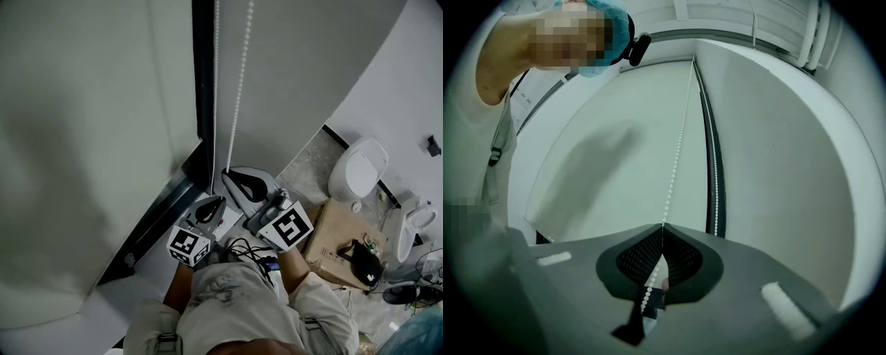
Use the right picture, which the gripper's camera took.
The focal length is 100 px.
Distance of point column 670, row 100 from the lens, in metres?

0.392 meters

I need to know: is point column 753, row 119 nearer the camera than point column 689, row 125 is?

yes

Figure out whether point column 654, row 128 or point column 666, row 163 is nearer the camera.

point column 666, row 163

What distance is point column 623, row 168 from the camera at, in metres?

0.289 meters

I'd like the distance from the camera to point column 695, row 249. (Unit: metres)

0.061 meters

